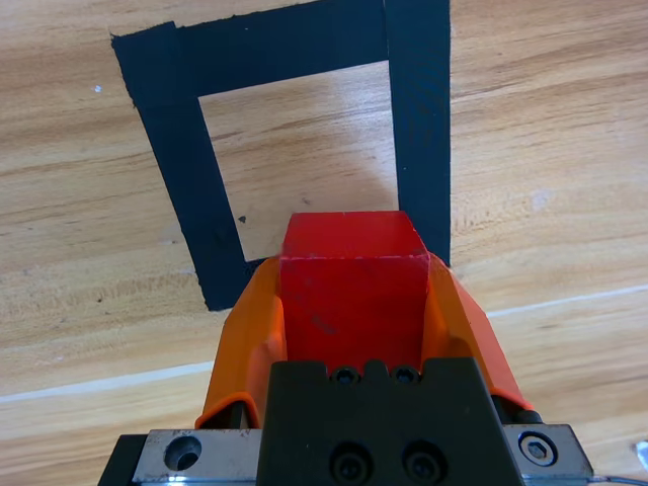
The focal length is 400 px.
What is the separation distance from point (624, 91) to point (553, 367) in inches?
5.14

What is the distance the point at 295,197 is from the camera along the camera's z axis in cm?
14.6

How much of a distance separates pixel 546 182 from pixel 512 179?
14 mm

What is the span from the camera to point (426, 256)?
10.9 cm

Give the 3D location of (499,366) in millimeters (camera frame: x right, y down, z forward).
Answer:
(41, 28, 92)

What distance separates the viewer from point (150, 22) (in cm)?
11.7

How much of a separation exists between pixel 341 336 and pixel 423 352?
2.5cm

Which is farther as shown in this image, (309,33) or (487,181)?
(487,181)

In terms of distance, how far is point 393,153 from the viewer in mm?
141

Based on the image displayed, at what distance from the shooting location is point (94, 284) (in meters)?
0.156

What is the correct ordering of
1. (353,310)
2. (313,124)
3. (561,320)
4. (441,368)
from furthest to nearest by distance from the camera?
1. (561,320)
2. (313,124)
3. (353,310)
4. (441,368)

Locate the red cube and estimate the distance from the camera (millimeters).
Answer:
(349, 278), 110 millimeters

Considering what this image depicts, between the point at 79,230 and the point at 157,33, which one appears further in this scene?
the point at 79,230

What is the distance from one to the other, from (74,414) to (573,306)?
0.785ft

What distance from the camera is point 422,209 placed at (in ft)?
0.499

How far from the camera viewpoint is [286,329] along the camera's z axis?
116mm

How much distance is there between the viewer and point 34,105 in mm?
125

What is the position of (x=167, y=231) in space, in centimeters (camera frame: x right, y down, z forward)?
(-5.8, -0.6, 14.8)
